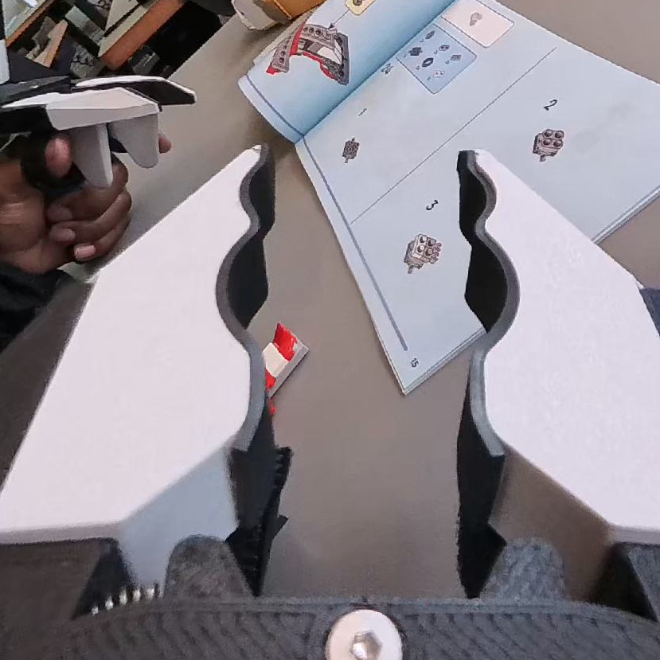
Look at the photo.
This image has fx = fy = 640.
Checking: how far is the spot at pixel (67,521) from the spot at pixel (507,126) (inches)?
About 8.6 inches.
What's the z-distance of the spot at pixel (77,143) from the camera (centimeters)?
Around 37.7 centimeters.
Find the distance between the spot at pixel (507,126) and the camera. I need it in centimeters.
23.8 centimeters.
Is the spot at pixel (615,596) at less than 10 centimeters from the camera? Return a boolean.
true
